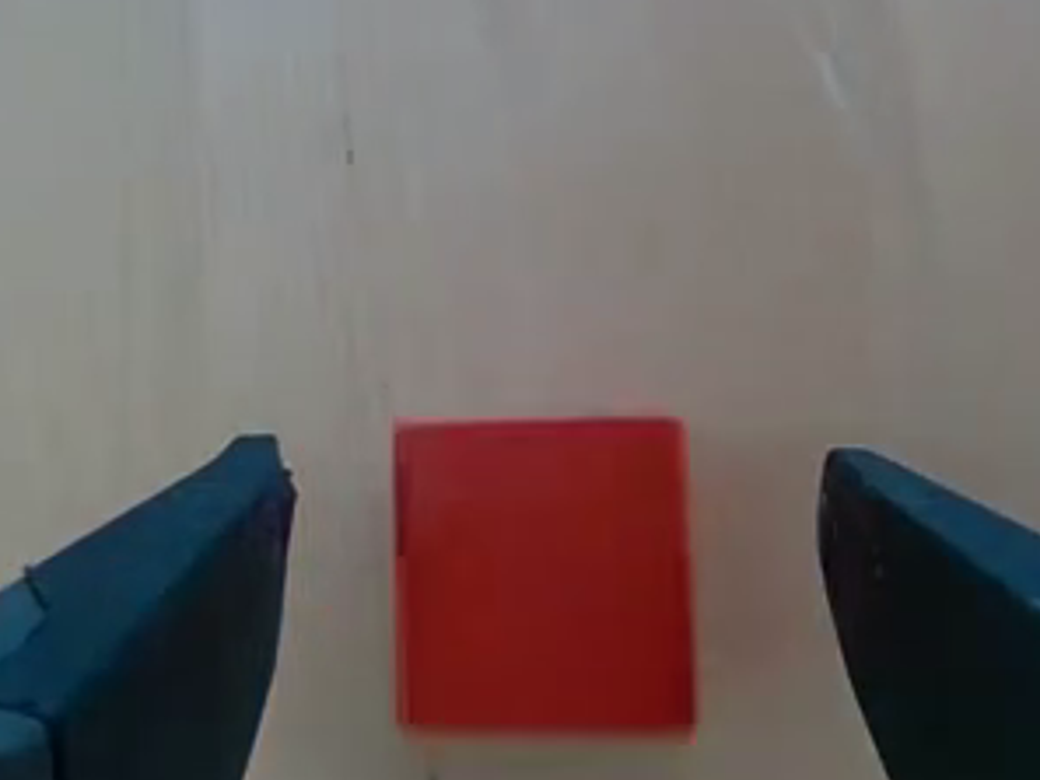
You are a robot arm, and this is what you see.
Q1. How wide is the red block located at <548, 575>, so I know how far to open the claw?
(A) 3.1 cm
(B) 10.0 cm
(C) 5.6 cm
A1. A

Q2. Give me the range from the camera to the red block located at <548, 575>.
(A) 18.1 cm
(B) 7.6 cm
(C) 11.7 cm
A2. C

